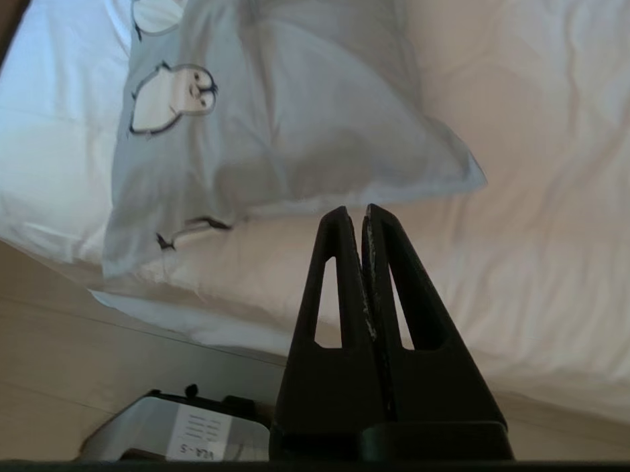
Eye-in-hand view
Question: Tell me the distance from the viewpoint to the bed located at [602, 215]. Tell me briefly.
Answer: I'd say 0.429 m.

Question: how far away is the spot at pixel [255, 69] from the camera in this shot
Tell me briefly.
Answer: Roughly 0.373 m from the viewpoint.

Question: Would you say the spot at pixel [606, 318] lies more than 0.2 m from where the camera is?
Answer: yes

